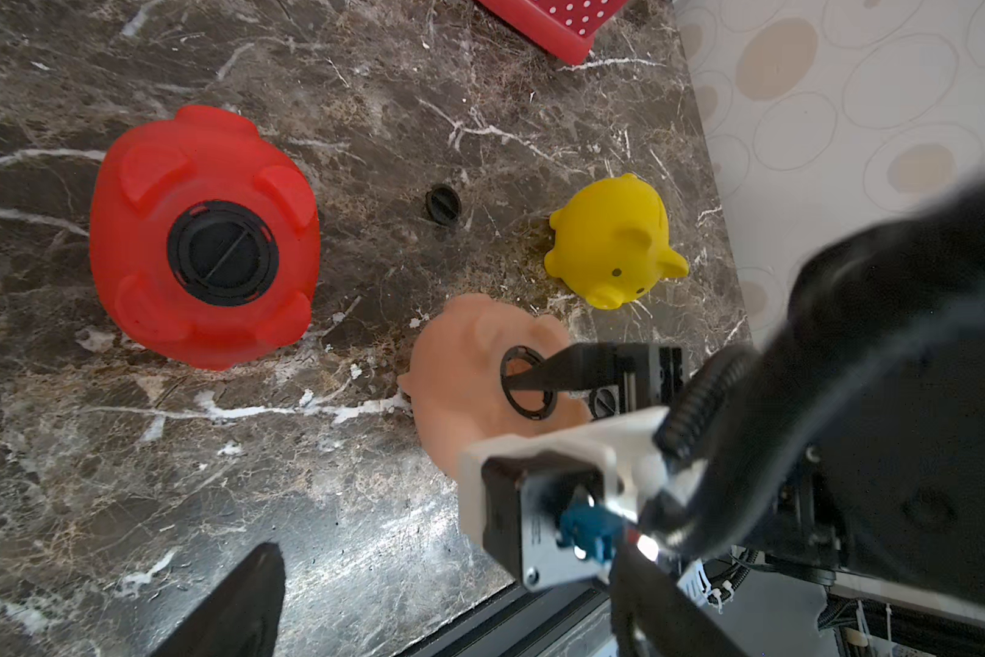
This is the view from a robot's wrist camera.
Input: If the arm reached for the image centre instead of the red plastic piggy bank @ <205, 236>, which way would it be off from the red plastic piggy bank @ <205, 236>, left or right?
A) left
B) right
Output: B
Input: With one ping from a sonar on the camera, would it pick up the echo off the red plastic piggy bank @ <205, 236> before the one off the yellow piggy bank @ <611, 254>?
A) yes
B) no
Output: A
